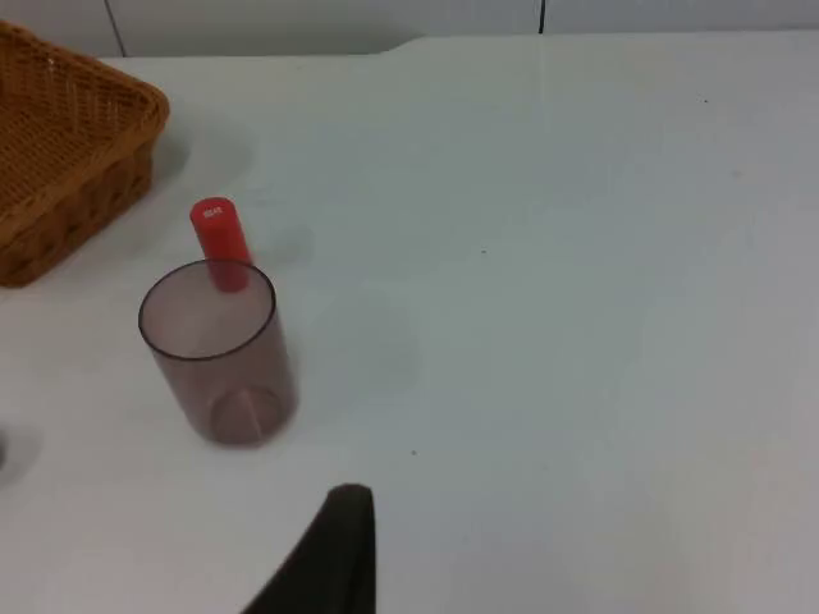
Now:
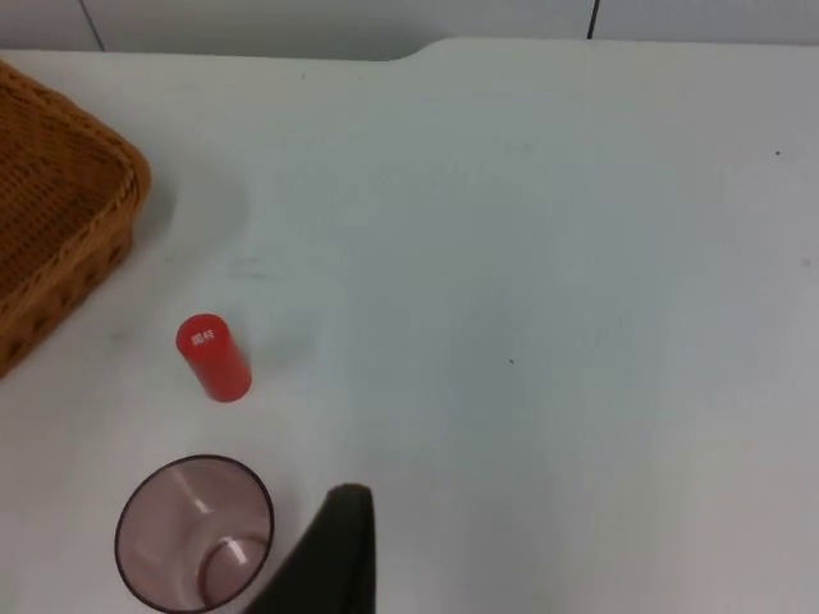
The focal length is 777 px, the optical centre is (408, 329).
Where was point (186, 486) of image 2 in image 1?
[200, 295]
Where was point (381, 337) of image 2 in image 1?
[369, 240]
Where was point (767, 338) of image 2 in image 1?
[704, 227]
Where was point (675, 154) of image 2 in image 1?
[618, 107]
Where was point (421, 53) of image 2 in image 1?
[399, 48]
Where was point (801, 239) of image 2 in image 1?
[730, 160]
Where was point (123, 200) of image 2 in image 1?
[146, 121]
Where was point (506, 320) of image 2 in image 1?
[477, 224]
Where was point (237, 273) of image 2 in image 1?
[242, 200]
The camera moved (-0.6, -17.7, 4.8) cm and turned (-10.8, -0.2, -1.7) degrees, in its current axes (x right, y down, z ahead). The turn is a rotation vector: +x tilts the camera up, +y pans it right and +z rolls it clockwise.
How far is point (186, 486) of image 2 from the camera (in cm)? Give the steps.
Same point in image 1: (200, 295)
Lens distortion: small
With the camera's turn undone = (200, 295) rotated by (10.8, 0.2, 1.7) degrees = (201, 139)
Parallax in y = 139 - 486 = -347 px
Pixels from centre = 139 - 329 = -190 px
Depth = (focal length · move down - pixels from centre · move ahead) / parallax = (777 · (-17.7) - (-190) · 4.8) / (-347) = (-13752.9 - (-912)) / (-347) = -12840.9 / (-347) = 37.0 cm
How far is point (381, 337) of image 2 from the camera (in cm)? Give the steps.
Same point in image 1: (369, 240)
Lens distortion: small
With the camera's turn undone = (369, 240) rotated by (10.8, 0.2, 1.7) degrees = (375, 85)
Parallax in y = 85 - 337 = -252 px
Pixels from centre = 85 - 329 = -244 px
Depth = (focal length · move down - pixels from centre · move ahead) / parallax = (777 · (-17.7) - (-244) · 4.8) / (-252) = (-13752.9 - (-1171.2)) / (-252) = -12581.7 / (-252) = 49.9 cm
